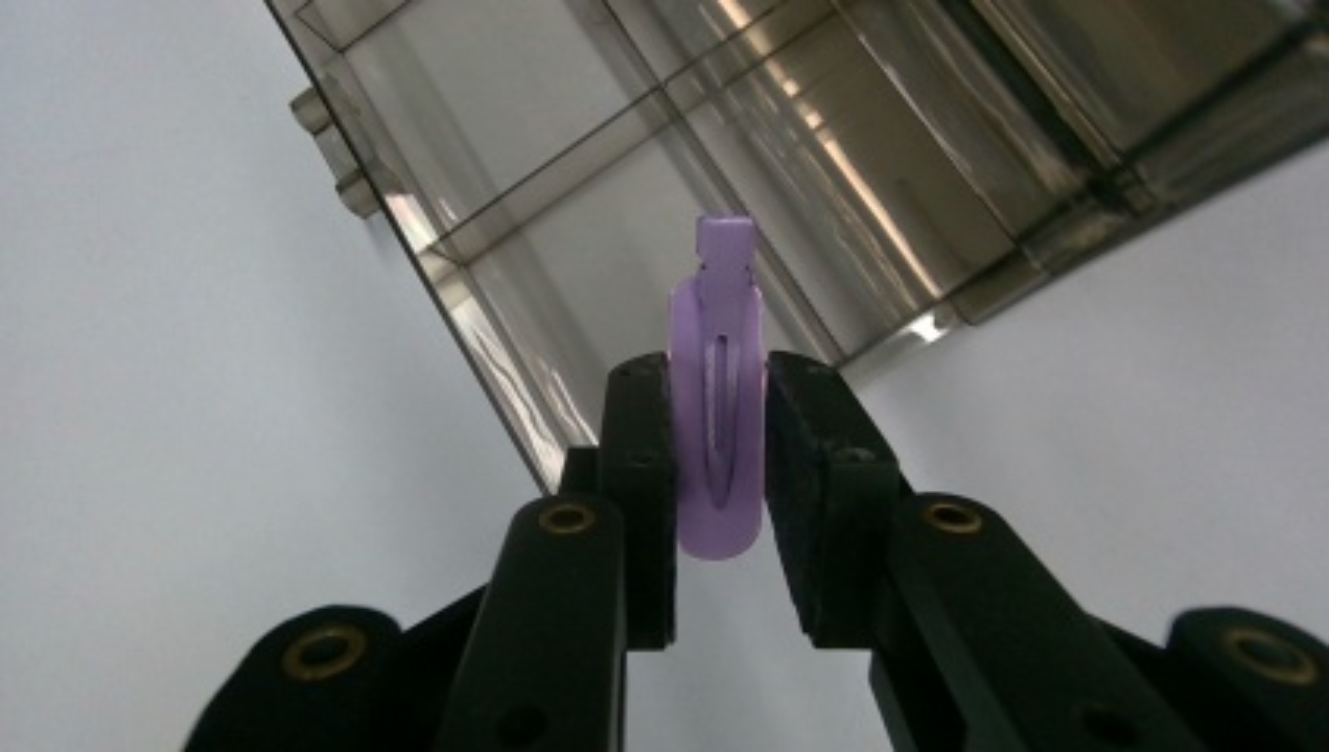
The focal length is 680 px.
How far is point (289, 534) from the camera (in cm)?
17.3
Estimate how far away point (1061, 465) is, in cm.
14.9
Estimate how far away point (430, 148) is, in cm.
17.6
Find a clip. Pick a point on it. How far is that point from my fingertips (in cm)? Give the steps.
Where the fingertips would meet: at (716, 428), depth ≈ 11.2 cm
Clip: at (716, 352), depth ≈ 9.3 cm
Ahead = object depth - fingertip depth = 9.3 - 11.2 = -1.9 cm
Right of the fingertips ≈ -0.2 cm
Down from the fingertips ≈ -1.2 cm
Total distance = sqrt(ahead^2 + right^2 + down^2) = sqrt((-1.9)^2 + (-0.2)^2 + (-1.2)^2) = 2.3 cm
